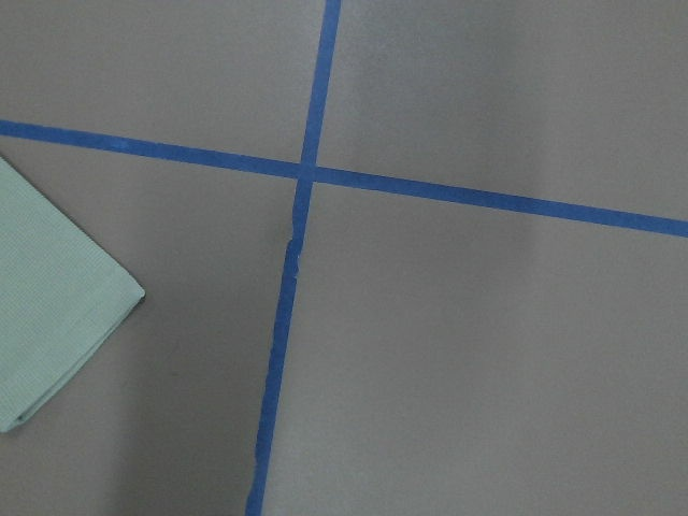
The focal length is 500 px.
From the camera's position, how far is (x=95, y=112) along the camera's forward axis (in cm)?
32.0

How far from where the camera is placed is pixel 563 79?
322 mm

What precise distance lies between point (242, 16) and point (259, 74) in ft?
0.132

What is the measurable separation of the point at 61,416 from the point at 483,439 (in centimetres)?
26.5

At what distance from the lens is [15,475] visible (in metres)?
0.309

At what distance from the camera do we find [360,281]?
0.316m

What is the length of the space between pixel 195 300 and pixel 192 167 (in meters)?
0.085

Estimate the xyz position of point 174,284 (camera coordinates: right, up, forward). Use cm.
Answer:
(-10.8, -1.8, 31.5)

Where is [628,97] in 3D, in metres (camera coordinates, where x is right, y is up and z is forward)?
(0.184, 0.103, 0.322)

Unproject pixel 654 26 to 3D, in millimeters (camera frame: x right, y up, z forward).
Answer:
(203, 151, 324)

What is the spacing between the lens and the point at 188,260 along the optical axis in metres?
0.316

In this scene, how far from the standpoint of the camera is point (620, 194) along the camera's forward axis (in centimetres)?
31.9

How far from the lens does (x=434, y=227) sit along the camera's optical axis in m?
0.318

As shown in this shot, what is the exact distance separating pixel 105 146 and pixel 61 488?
0.217 meters

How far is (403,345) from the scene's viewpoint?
1.032ft

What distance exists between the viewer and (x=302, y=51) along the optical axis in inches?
12.69

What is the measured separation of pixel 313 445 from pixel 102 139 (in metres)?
0.237

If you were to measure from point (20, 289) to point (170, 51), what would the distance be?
0.180 meters
